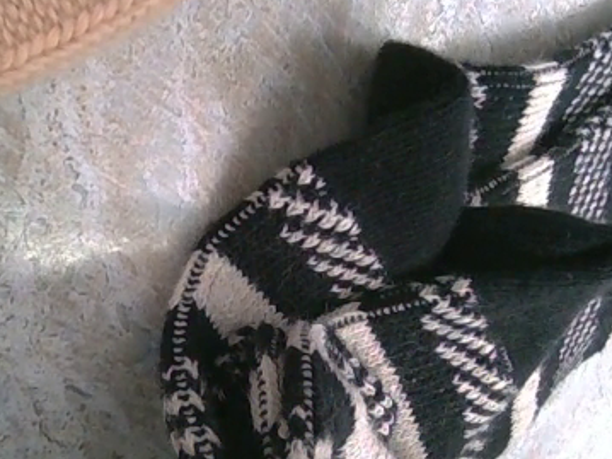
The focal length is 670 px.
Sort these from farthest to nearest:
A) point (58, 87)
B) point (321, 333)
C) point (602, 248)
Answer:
point (602, 248) → point (321, 333) → point (58, 87)

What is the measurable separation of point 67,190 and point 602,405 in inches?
8.14

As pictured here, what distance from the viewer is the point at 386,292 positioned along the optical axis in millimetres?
106

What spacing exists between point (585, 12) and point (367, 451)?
0.104 m

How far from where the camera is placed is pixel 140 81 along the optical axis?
0.080 meters

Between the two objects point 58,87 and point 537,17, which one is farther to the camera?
point 537,17

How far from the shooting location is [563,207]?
14.3cm

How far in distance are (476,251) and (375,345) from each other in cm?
2.6

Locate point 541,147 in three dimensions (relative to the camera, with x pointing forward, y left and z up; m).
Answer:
(0.136, -0.046, 0.016)

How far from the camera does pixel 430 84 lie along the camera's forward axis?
10.3 cm

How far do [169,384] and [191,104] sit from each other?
1.42 inches

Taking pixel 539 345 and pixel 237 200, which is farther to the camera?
pixel 539 345

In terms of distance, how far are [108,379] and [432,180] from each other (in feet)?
0.181

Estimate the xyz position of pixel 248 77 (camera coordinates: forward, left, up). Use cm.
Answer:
(9.0, 0.8, 2.0)

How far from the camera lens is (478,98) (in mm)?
117

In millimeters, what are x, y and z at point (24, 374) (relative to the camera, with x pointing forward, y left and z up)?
(79, 35, -18)

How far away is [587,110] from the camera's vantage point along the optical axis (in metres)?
0.144

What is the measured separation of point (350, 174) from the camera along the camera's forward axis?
9.5cm

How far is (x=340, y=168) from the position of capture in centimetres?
9.4

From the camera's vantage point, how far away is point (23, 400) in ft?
0.262

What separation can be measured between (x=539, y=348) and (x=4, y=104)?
0.331 feet

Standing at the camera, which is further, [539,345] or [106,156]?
[539,345]

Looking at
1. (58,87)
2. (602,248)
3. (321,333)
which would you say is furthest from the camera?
(602,248)
